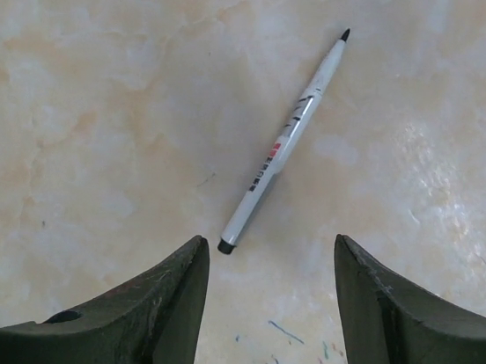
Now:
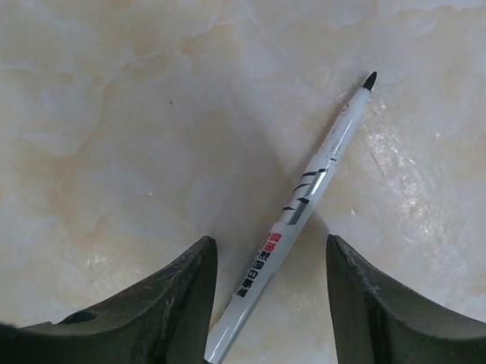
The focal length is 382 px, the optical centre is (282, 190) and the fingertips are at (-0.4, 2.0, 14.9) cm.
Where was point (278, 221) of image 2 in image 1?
[280, 134]
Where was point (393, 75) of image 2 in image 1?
[364, 32]
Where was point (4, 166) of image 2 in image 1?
[99, 97]
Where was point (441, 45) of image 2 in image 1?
[399, 10]
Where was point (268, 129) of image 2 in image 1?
[274, 70]
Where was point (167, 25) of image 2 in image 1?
[209, 1]
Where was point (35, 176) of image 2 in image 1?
[118, 104]
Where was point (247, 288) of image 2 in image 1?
[256, 185]
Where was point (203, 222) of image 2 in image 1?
[228, 138]
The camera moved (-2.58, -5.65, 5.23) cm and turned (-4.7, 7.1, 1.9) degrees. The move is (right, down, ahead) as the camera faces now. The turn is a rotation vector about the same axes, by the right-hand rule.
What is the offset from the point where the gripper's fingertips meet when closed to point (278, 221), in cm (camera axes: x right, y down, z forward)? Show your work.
Same point in image 1: (280, 134)
Lens distortion: small
Corrected for the turn = (280, 134) rotated by (4.7, -7.1, -1.9) degrees = (230, 102)
Shift in y = 102 - 221 = -119 px
Pixels from centre = 102 - 190 = -88 px
Depth = (focal length * move down - pixels from centre * move ahead) / shift = (382 * (-5.65) - (-88) * 5.23) / (-119) = (-2158.3 - (-460.24)) / (-119) = -1698.06 / (-119) = 14.3 cm
Right of the camera = (x - centre x) * depth / focal length = (278 - 282) * 14.3 / 382 = -0.1 cm
Down from the camera = (y - centre y) * depth / focal length = (221 - 190) * 14.3 / 382 = 1.2 cm
From the fingertips = (right, down, depth) - fingertips = (-0.1, 1.2, 14.3) - (-0.4, 2.0, 14.9) = (0.3, -0.8, -0.6) cm
Is that point where the fingertips would close? maybe
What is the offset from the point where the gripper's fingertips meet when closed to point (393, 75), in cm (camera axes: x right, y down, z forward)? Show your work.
Same point in image 1: (364, 32)
Lens distortion: small
Corrected for the turn = (364, 32) rotated by (4.7, -7.1, -1.9) degrees = (312, -5)
Shift in x = 312 - 393 = -81 px
Pixels from centre = 312 - 282 = 30 px
Depth = (focal length * move right - pixels from centre * move ahead) / shift = (382 * (-2.58) - 30 * 5.23) / (-81) = (-985.56 - 156.9) / (-81) = -1142.46 / (-81) = 14.1 cm
Right of the camera = (x - centre x) * depth / focal length = (393 - 282) * 14.1 / 382 = 4.1 cm
Down from the camera = (y - centre y) * depth / focal length = (75 - 190) * 14.1 / 382 = -4.2 cm
From the fingertips = (right, down, depth) - fingertips = (4.1, -4.2, 14.1) - (-0.4, 2.0, 14.9) = (4.5, -6.2, -0.8) cm
Is that point where the fingertips would close? no
